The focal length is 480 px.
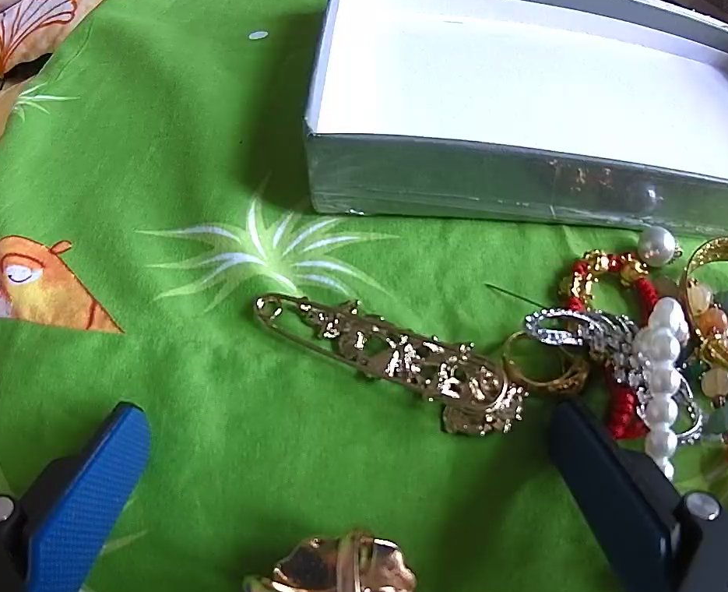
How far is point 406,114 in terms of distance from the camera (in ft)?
0.583

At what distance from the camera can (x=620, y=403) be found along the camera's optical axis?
0.101 metres

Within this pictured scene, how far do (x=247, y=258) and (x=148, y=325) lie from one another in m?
0.036

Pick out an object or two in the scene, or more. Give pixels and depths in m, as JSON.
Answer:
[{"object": "silver box", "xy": [554, 197], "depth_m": 0.141}, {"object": "green cartoon-print bedsheet", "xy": [196, 150], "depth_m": 0.168}, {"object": "long gold filigree brooch pin", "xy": [399, 364], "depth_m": 0.121}]

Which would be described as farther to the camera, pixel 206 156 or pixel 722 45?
pixel 722 45

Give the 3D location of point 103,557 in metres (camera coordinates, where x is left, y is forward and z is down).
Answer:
(0.063, 0.093, 0.066)

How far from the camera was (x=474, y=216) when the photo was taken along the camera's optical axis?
151 mm

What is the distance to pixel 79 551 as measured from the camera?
0.071 m

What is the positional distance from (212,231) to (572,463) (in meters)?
0.122

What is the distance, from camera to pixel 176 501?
10.3 centimetres

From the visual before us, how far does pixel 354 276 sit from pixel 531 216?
6.1cm

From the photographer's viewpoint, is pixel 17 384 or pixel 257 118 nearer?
pixel 17 384

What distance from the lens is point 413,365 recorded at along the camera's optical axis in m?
0.121

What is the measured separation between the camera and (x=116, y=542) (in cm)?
9.6

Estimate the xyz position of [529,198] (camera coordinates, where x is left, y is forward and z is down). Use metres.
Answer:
(-0.052, 0.142, -0.030)

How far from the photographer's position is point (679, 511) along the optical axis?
0.065 metres

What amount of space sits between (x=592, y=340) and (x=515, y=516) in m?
0.047

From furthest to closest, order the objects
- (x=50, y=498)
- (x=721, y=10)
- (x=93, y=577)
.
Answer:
(x=721, y=10) > (x=93, y=577) > (x=50, y=498)
